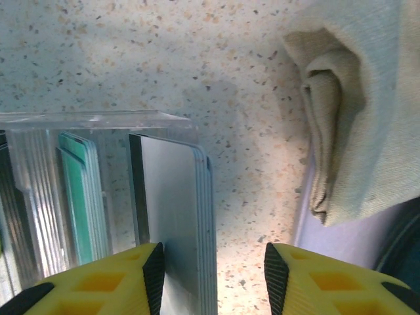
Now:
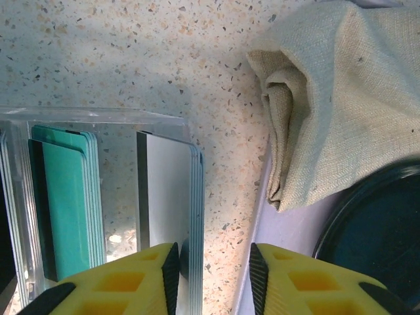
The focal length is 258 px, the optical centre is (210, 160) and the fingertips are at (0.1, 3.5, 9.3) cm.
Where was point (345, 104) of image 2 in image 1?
[413, 92]
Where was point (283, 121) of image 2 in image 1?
[329, 116]
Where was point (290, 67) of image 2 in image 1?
[337, 49]
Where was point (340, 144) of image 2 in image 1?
[406, 143]
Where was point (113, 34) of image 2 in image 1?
[133, 30]
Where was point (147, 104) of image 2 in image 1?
[171, 103]
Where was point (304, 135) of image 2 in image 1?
[357, 134]
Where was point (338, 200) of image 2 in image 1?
[403, 212]
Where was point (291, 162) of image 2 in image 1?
[339, 167]
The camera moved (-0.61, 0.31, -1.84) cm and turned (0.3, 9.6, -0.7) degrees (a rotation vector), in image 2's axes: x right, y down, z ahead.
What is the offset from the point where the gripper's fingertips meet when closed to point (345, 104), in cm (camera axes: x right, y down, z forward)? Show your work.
Match in image 1: (413, 92)
Lens distortion: small
Corrected for the turn = (413, 92) rotated by (-0.3, -9.6, 0.7) degrees = (351, 102)
Shift in x = 351 - 345 = 6 px, too small to triangulate
Depth ~ 15.2 cm
Right of the camera = (x - centre x) * depth / focal length = (345 - 210) * 15.2 / 258 = 8.0 cm
Down from the camera = (y - centre y) * depth / focal length = (104 - 160) * 15.2 / 258 = -3.3 cm
From the fingertips = (right, down, depth) - fingertips = (8.0, -3.3, 15.2) - (0.1, 3.5, 9.3) = (7.9, -6.8, 5.9) cm
Would closing now pinch that exact spot? no
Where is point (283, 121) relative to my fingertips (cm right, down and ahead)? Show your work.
Match in image 1: (329, 116)
Lens distortion: small
Corrected for the turn = (329, 116) rotated by (-0.3, -9.6, 0.7) degrees = (280, 121)
Shift in x = 280 - 283 = -3 px, too small to triangulate
Depth ~ 13.7 cm
Right of the camera = (x - centre x) * depth / focal length = (283 - 210) * 13.7 / 258 = 3.9 cm
Down from the camera = (y - centre y) * depth / focal length = (121 - 160) * 13.7 / 258 = -2.1 cm
From the fingertips = (right, down, depth) - fingertips = (3.9, -2.1, 13.7) - (0.1, 3.5, 9.3) = (3.8, -5.6, 4.4) cm
Would closing now pinch that exact spot? no
